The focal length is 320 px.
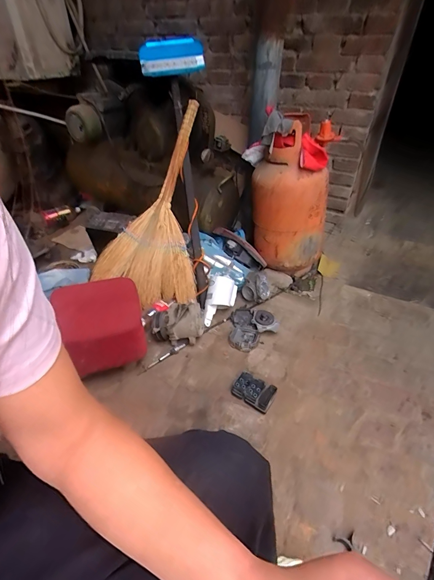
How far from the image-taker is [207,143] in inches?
62.73

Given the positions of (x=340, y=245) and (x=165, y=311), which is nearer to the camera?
(x=165, y=311)

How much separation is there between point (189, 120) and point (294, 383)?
104.8 cm

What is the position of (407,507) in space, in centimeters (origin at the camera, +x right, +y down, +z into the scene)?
(44.4, 50.5, 75.0)

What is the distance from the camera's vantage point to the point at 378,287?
144.8 cm

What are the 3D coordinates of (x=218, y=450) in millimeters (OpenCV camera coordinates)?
(2, 182, 367)

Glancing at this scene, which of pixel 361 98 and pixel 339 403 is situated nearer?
pixel 339 403

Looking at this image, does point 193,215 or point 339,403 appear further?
point 193,215

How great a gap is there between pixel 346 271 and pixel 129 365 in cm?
108.2

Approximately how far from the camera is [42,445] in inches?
11.54

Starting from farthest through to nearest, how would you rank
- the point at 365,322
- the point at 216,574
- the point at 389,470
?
1. the point at 365,322
2. the point at 389,470
3. the point at 216,574

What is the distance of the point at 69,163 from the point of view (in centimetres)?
172.2

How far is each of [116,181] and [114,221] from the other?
286 mm

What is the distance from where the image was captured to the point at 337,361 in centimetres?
109.9

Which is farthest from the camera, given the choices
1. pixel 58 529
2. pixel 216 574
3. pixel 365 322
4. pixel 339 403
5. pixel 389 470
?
pixel 365 322

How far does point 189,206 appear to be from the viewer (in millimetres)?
1324

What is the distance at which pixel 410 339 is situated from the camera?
45.57 inches

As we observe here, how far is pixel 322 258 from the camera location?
1597 millimetres

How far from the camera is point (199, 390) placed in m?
1.013

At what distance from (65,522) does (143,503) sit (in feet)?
0.376

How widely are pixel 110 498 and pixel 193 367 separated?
0.803m

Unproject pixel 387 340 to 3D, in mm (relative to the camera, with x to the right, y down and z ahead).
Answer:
(620, 182, 1175)

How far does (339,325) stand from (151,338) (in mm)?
706
